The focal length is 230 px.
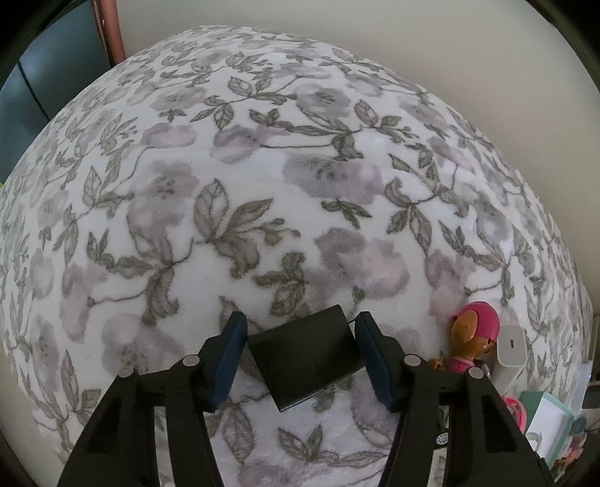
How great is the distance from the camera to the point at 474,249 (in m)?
0.164

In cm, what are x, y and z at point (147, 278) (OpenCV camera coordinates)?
(-10.1, 1.4, 13.0)

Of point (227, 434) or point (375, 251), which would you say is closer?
point (227, 434)

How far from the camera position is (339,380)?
0.103m

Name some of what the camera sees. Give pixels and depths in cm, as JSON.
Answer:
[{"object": "flat black rectangular case", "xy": [306, 360], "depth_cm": 10.4}, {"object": "floral blanket", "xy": [300, 169], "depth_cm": 16.0}]

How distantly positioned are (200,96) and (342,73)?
0.186 meters

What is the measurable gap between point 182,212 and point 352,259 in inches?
4.81

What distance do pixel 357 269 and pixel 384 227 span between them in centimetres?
4.0

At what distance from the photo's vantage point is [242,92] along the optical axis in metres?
0.199

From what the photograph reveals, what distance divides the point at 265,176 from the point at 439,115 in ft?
0.868

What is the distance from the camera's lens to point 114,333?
11.4cm

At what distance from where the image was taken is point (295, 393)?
0.316 ft

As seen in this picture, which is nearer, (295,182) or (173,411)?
(173,411)

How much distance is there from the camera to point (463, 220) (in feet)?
0.556

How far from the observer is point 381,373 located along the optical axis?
0.247ft

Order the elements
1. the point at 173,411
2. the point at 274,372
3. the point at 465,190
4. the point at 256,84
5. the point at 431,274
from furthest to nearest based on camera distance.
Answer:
the point at 256,84 → the point at 465,190 → the point at 431,274 → the point at 274,372 → the point at 173,411

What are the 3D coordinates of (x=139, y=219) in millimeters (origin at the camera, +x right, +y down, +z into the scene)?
(-120, -28, 142)

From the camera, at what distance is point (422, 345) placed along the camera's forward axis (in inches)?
5.29
